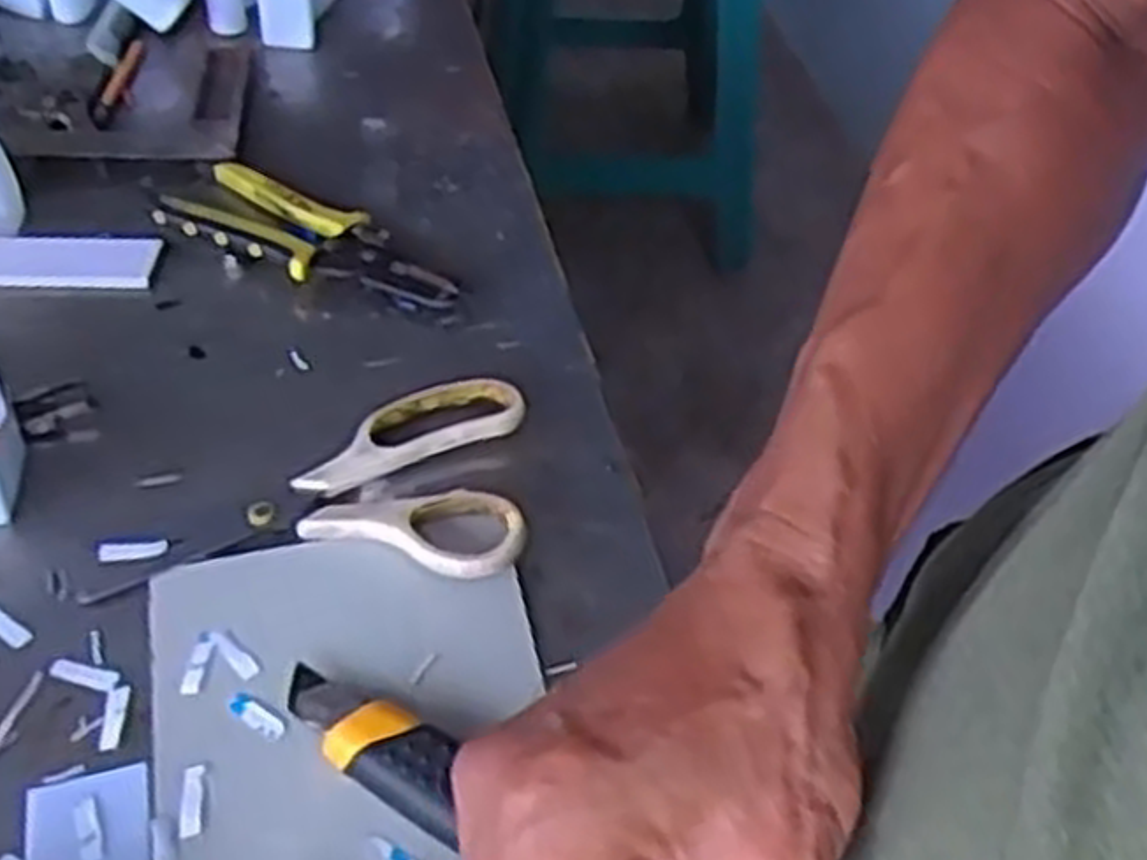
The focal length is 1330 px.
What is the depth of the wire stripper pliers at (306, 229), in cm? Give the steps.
Edge pixels: (159, 193), (455, 312)
Actual span parallel to the image plane ≈ 16.1 cm
Span in pixels = √((455 - 159)² + (312 - 193)²) = 319 px
Distance from the camera = focal length × actual span / span in pixels = 1330 × 16.1 / 319 = 67.1 cm
